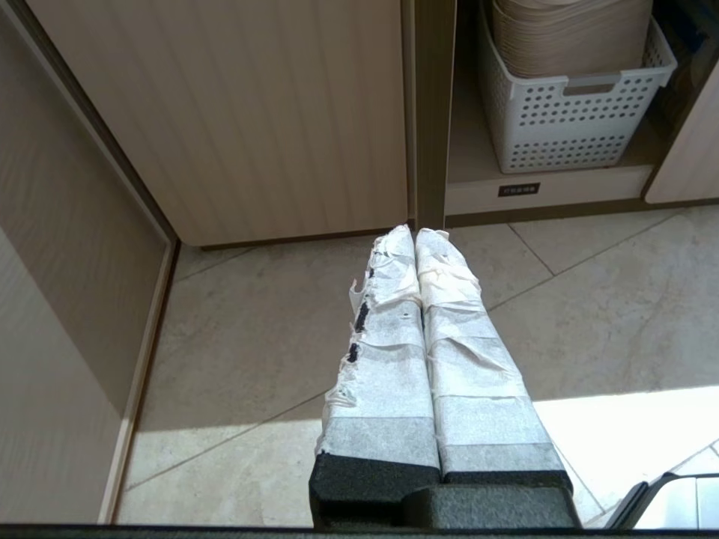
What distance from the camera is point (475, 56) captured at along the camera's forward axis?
3.216 ft

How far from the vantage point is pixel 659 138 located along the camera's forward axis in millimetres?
840

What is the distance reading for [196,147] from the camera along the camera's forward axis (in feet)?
2.38

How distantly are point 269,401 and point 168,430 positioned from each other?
0.526 feet

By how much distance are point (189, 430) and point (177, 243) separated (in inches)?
14.73

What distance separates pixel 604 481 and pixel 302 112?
2.156 feet

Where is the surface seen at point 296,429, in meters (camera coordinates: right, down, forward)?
(-0.095, 0.242, 0.732)

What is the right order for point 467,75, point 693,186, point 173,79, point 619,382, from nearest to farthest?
point 173,79 → point 619,382 → point 693,186 → point 467,75

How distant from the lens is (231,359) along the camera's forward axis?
0.81 meters

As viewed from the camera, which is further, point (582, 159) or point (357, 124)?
point (582, 159)

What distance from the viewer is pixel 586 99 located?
751 mm

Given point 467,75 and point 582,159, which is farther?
point 467,75

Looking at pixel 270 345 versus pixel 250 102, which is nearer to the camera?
pixel 250 102

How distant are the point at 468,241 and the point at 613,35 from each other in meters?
0.40

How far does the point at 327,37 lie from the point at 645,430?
68.6cm

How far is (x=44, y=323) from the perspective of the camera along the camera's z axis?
0.59m

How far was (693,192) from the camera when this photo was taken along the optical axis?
0.83 meters

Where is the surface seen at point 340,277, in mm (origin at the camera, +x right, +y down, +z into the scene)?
(-34, 15, 888)

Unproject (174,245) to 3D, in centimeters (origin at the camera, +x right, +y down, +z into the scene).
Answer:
(-35.5, -4.5, 94.5)

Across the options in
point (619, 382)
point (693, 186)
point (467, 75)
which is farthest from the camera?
point (467, 75)

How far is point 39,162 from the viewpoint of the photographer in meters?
0.61

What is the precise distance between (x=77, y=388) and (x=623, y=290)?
0.84 meters

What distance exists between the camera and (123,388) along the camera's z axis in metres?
0.75
